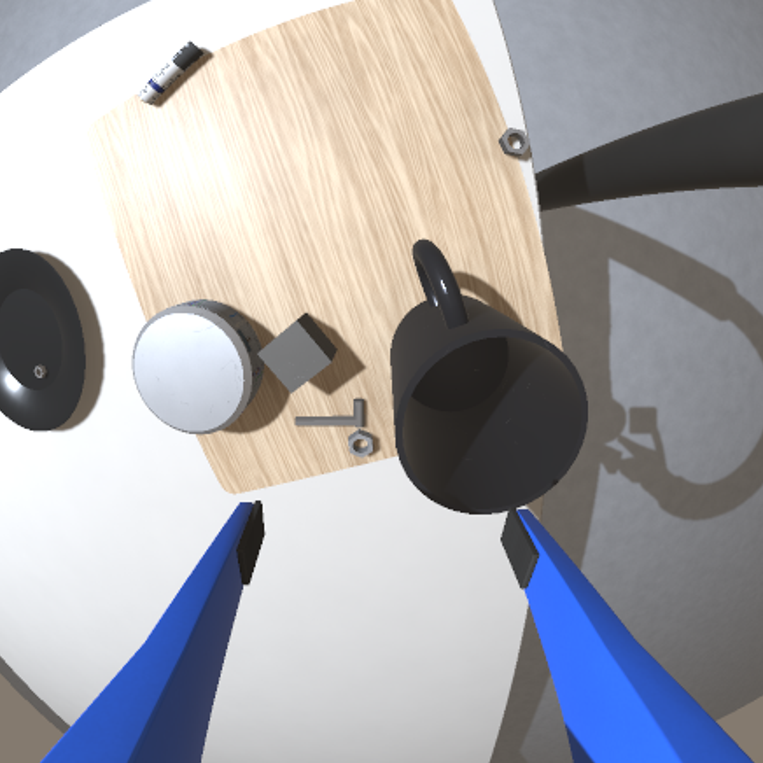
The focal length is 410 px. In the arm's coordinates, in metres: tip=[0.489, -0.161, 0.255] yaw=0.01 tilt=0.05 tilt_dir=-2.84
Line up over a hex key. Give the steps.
Hex key: pixel (336, 420)
Spot straight below the gripper: (385, 359)
Gap right in the image ≈ -0.030 m
Gap up in the image ≈ -0.042 m
Image right, in the arm's axes = (cos(yaw), sin(yaw)) = (cos(0.01), sin(0.01)) = (1.000, 0.010)
Image up, in the arm's axes = (-sin(yaw), cos(yaw)) = (-0.010, 1.000)
Move = gap right * image right + gap up * image up = -0.030 * (1.000, 0.010) + (-0.042) * (-0.010, 1.000) = (-0.030, -0.042) m
Goal = tip + move = (0.489, -0.161) + (-0.030, -0.042) = (0.459, -0.203) m
Distance to move = sqrt((-0.030)^2 + (-0.042)^2) = 0.052 m
Lined up before moving (within 0.02 m)? 0.052 >= 0.02, so no
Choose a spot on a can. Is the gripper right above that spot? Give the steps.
Can: pixel (198, 366)
Spot straight below the gripper: (385, 359)
Gap right in the image ≈ -0.112 m
Gap up in the image ≈ 0.001 m
Image right, in the arm's axes = (cos(yaw), sin(yaw)) = (cos(0.01), sin(0.01)) = (1.000, 0.010)
Image up, in the arm's axes = (-sin(yaw), cos(yaw)) = (-0.010, 1.000)
Move = gap right * image right + gap up * image up = -0.112 * (1.000, 0.010) + 0.001 * (-0.010, 1.000) = (-0.112, 0.000) m
Goal = tip + move = (0.489, -0.161) + (-0.112, 0.000) = (0.377, -0.161) m
Distance to move = sqrt((-0.112)^2 + 0.000^2) = 0.112 m
Lined up (within 0.02 m)? 0.112 >= 0.02, so no
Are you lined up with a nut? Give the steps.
Nut: pixel (361, 436)
Spot straight below the gripper: (385, 359)
Gap right in the image ≈ -0.014 m
Gap up in the image ≈ -0.052 m
Image right, in the arm's axes = (cos(yaw), sin(yaw)) = (cos(0.01), sin(0.01)) = (1.000, 0.010)
Image up, in the arm's axes = (-sin(yaw), cos(yaw)) = (-0.010, 1.000)
Move = gap right * image right + gap up * image up = -0.014 * (1.000, 0.010) + (-0.052) * (-0.010, 1.000) = (-0.013, -0.052) m
Goal = tip + move = (0.489, -0.161) + (-0.013, -0.052) = (0.476, -0.213) m
Distance to move = sqrt((-0.013)^2 + (-0.052)^2) = 0.054 m
Lined up (within 0.02 m)? 0.054 >= 0.02, so no
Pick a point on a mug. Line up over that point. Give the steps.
Mug: pixel (480, 399)
Spot straight below the gripper: (385, 359)
Gap right in the image ≈ 0.065 m
Gap up in the image ≈ -0.022 m
Image right, in the arm's axes = (cos(yaw), sin(yaw)) = (cos(0.01), sin(0.01)) = (1.000, 0.010)
Image up, in the arm's axes = (-sin(yaw), cos(yaw)) = (-0.010, 1.000)
Move = gap right * image right + gap up * image up = 0.065 * (1.000, 0.010) + (-0.022) * (-0.010, 1.000) = (0.065, -0.021) m
Goal = tip + move = (0.489, -0.161) + (0.065, -0.021) = (0.554, -0.182) m
Distance to move = sqrt(0.065^2 + (-0.021)^2) = 0.068 m
Lined up before moving (within 0.02 m)? 0.068 >= 0.02, so no
